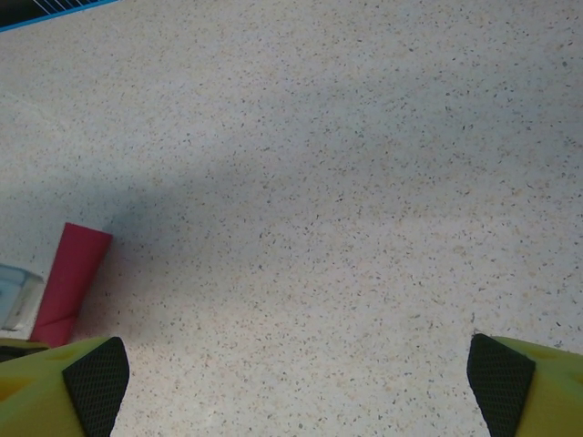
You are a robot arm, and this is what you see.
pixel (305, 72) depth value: 0.401 meters
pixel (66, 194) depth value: 0.466 meters
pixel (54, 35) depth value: 0.579 meters
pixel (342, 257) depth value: 0.331 meters
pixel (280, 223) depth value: 0.360 meters
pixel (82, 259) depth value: 0.377 meters
